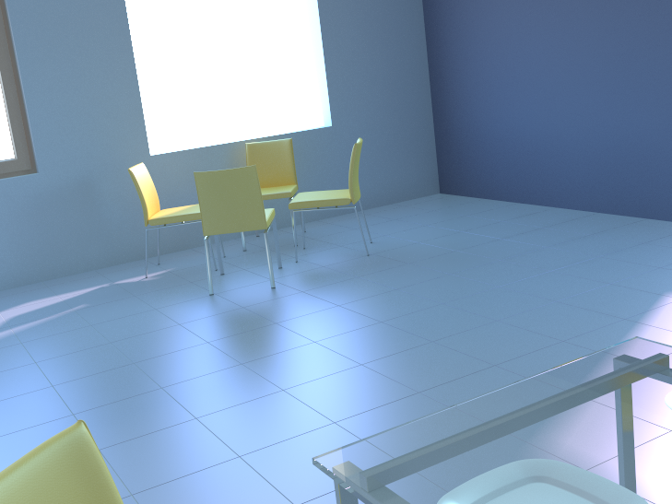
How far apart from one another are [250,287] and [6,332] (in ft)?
4.34

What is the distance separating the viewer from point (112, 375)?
348 centimetres

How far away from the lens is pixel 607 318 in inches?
137

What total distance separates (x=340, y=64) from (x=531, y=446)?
213 inches

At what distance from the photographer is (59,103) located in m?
5.32

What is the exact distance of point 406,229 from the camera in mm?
5688

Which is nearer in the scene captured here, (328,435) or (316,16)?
(328,435)

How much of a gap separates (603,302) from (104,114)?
3.49 m

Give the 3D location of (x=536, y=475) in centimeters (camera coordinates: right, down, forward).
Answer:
(27, 30, 112)

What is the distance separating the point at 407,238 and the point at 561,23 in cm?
175

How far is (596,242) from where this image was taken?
4733 millimetres

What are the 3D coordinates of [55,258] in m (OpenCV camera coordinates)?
(-1.88, 0.04, 5.44)

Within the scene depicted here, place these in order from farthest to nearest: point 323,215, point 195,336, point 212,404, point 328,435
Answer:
point 323,215, point 195,336, point 212,404, point 328,435

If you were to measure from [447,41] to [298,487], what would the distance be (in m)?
4.82

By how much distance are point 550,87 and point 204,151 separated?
247cm

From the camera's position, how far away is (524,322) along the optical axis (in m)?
3.55

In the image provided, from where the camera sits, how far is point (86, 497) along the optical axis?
3.88ft

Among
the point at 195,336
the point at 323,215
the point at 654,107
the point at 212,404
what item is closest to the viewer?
the point at 212,404

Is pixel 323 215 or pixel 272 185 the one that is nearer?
pixel 272 185

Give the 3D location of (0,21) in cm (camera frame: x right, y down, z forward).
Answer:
(-213, -146, 512)

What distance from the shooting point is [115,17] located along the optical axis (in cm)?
542

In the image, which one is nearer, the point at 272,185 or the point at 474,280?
the point at 474,280

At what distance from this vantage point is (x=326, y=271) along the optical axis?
189 inches
